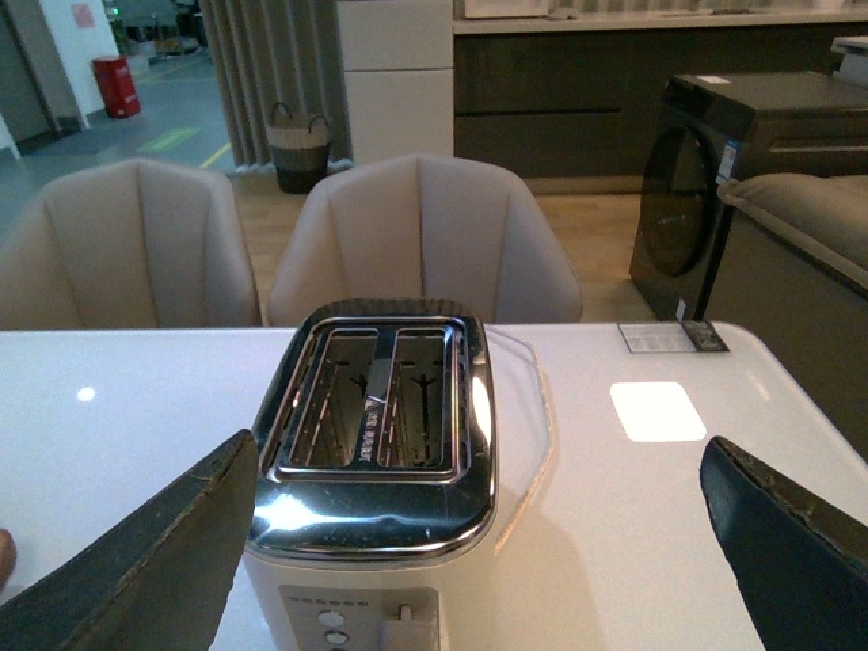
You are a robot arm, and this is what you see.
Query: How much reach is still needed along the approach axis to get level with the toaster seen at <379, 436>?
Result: ~0.182 m
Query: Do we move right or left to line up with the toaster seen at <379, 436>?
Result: left
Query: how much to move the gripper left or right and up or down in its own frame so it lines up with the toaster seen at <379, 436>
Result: left by 0.043 m, down by 0.154 m
